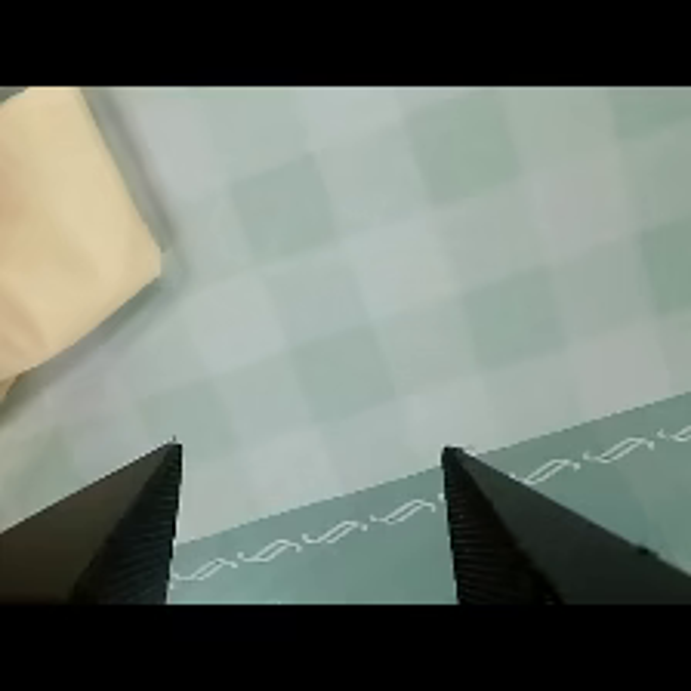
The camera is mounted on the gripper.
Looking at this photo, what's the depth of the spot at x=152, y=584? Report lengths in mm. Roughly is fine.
105 mm
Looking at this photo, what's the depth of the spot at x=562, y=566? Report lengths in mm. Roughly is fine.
79 mm
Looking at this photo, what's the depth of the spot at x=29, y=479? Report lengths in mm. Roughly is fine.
357 mm
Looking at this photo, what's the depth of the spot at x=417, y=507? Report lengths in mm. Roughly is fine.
354 mm
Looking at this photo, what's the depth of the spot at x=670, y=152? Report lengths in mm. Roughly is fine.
298 mm
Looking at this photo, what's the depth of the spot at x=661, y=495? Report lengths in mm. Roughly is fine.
346 mm
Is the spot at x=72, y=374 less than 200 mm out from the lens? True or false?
false
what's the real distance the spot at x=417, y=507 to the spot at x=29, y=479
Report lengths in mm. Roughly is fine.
187 mm
